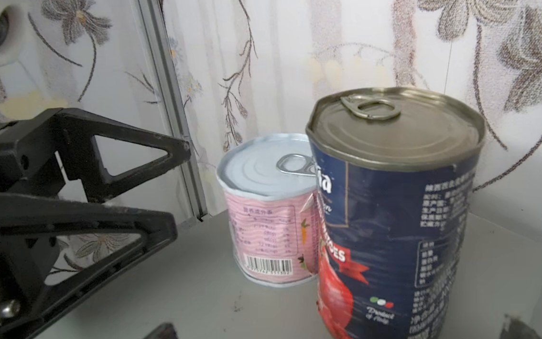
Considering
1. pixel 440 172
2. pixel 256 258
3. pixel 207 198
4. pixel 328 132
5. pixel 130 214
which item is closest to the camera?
pixel 440 172

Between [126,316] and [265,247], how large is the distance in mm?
85

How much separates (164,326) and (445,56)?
0.328 meters

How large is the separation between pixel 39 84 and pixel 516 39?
28.80 inches

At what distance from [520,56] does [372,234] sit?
0.256m

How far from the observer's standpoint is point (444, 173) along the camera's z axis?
0.332ft

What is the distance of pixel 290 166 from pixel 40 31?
617 millimetres

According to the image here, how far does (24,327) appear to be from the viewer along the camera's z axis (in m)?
0.176

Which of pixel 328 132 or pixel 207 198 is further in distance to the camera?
pixel 207 198

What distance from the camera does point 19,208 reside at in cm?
16.1

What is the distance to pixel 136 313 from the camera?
20.6cm

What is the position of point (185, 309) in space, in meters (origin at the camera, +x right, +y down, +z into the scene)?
(-0.046, 0.074, 0.203)

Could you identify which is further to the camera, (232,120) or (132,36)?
(132,36)

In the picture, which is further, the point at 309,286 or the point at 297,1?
the point at 297,1

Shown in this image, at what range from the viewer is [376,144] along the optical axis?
0.373 feet

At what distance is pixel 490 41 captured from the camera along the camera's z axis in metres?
0.265

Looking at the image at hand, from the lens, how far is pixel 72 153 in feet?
0.835

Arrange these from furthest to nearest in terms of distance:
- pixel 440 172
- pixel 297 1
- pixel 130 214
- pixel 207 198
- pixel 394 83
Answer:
pixel 207 198, pixel 297 1, pixel 394 83, pixel 130 214, pixel 440 172

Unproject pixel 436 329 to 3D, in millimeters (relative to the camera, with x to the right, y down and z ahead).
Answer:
(81, 73, 148)

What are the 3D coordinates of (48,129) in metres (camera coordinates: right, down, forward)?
(-0.134, -0.024, 0.237)

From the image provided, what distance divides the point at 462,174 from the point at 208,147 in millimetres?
707

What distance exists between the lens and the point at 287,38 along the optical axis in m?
0.469

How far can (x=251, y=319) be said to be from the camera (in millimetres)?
190
